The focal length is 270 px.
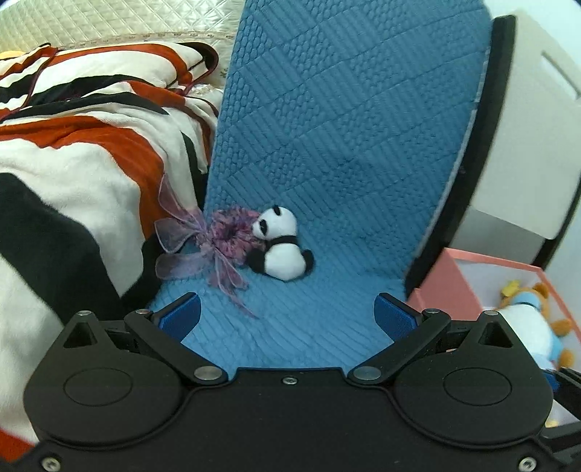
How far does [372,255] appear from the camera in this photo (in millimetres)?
424

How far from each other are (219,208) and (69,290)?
273mm

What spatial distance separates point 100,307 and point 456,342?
294 mm

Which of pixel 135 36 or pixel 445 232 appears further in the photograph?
pixel 135 36

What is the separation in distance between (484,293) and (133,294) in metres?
0.527

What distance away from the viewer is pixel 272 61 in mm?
300

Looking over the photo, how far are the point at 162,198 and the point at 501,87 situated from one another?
516 mm

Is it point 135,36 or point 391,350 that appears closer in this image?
point 391,350

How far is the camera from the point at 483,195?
1.021 feet

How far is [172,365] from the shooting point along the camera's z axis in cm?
6.1

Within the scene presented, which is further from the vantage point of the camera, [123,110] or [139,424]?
[123,110]

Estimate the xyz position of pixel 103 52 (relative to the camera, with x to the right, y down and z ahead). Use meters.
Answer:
(-0.483, -0.459, 0.461)

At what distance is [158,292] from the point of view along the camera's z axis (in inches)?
13.07

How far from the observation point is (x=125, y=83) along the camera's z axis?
38.4 centimetres

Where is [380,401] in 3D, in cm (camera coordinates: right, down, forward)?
(2.0, 3.9, 4.9)

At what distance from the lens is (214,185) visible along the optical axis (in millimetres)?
406

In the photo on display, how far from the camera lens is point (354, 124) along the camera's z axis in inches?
13.10

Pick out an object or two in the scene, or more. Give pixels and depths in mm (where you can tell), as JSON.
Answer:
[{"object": "cream quilted headboard", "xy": [108, 21]}, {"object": "fluffy blanket", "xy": [73, 153], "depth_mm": 251}, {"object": "blue quilted seat cover", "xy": [345, 145], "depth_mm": 350}, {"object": "slot handle", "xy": [560, 76]}]
